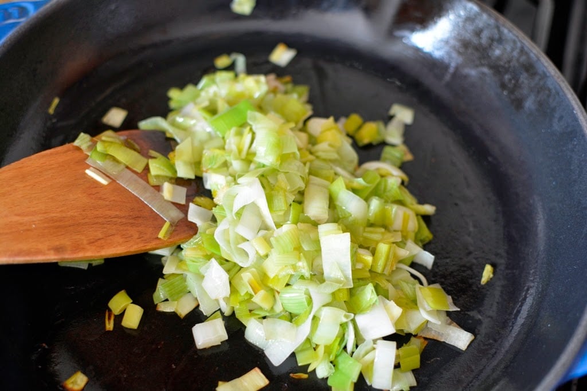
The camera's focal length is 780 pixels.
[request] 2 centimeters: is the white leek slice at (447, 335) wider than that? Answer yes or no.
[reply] No
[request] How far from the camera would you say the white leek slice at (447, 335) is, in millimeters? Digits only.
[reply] 353
